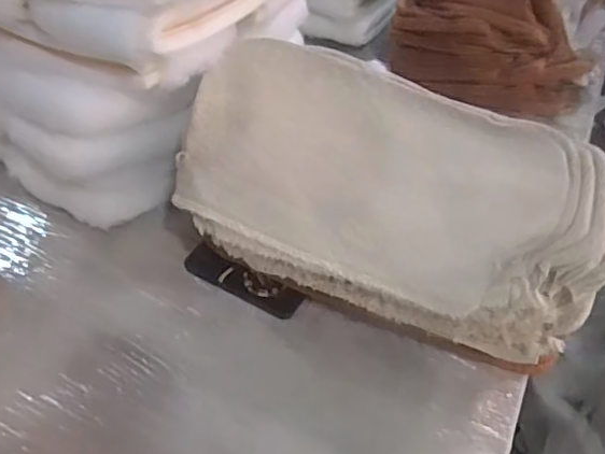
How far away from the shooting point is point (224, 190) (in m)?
0.701

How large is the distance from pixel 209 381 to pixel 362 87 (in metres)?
0.417

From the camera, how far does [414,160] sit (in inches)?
29.64

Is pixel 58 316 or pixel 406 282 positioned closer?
pixel 406 282

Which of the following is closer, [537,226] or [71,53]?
[537,226]

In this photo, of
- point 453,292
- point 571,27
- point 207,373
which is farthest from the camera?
point 571,27

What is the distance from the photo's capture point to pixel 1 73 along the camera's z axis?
2.674ft

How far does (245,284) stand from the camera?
81.2 cm

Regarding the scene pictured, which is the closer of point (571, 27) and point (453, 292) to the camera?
point (453, 292)

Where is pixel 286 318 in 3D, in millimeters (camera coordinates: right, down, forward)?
(-20, 116, 787)

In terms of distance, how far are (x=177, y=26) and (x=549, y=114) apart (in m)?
0.659

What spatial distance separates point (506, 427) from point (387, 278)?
0.773 ft

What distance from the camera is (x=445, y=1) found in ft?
3.398

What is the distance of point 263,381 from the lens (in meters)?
0.725

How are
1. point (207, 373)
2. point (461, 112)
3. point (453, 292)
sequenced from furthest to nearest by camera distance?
1. point (461, 112)
2. point (207, 373)
3. point (453, 292)

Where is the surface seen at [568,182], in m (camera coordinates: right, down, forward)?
(0.286, -0.048, 0.696)

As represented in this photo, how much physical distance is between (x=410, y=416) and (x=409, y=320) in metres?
0.110

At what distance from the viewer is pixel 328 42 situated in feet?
3.915

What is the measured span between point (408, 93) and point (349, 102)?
0.282ft

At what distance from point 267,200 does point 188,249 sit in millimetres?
200

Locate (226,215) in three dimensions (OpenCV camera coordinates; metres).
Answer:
(-0.085, -0.012, 0.690)

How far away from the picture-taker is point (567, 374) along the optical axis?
4.682 feet

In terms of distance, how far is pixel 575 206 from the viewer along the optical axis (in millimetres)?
670
